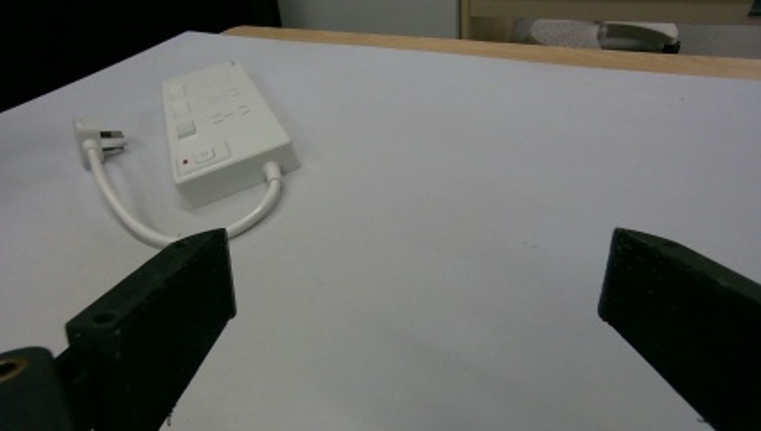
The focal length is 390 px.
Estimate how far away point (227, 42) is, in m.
0.564
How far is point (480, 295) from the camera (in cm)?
19.1
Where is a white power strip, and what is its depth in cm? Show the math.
Pixel: (225, 131)
Endpoints: (169, 148), (270, 109)
Size in the image = sqrt((270 - 169)^2 + (148 - 109)^2) = 108 px
Real size ≈ 8.3 cm
Depth = focal length * real size / size in the image = 390 * 8.3 / 108 = 30.0 cm
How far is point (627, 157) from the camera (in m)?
0.254
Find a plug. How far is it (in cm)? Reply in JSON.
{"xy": [88, 133], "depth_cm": 32.7}
